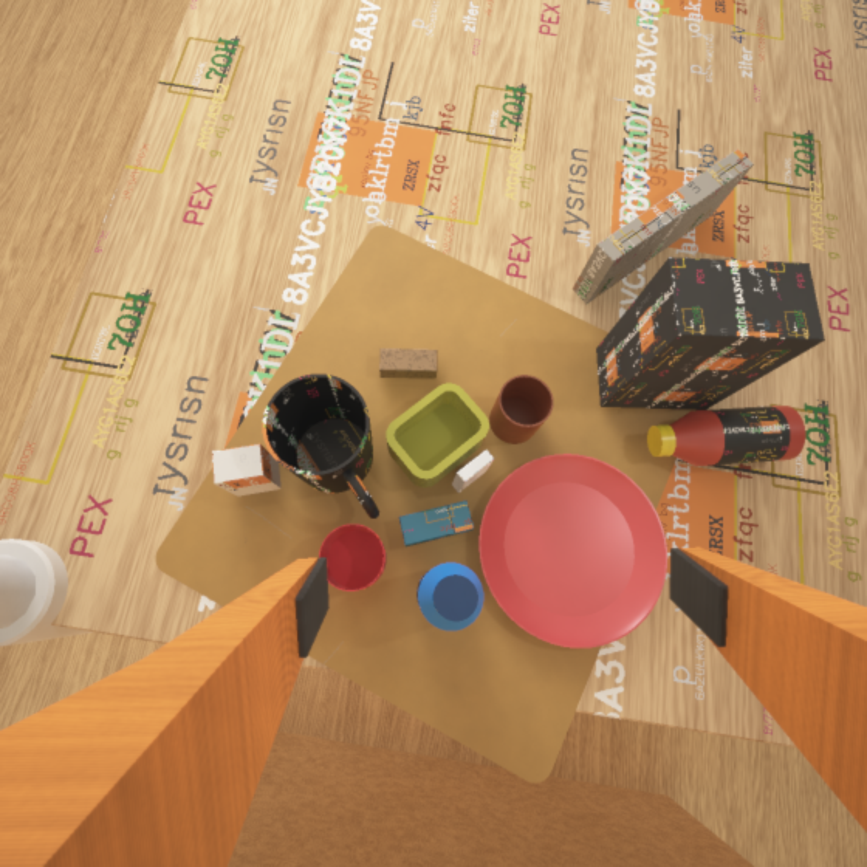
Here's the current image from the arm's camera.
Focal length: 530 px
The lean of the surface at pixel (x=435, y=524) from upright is 90 degrees.
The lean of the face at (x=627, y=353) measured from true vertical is 0 degrees.
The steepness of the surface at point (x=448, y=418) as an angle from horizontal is 0 degrees.
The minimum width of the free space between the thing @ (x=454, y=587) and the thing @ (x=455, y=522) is 1.0 inches.
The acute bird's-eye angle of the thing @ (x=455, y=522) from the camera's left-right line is 14 degrees.
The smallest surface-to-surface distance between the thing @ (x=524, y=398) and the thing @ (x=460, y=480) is 1.3 inches.
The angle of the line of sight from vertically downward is 16 degrees.
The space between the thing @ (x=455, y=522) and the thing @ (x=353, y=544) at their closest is 0.7 inches.
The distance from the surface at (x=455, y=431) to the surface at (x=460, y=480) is 2.8 inches.
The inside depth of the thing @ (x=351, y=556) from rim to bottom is 1.7 inches.
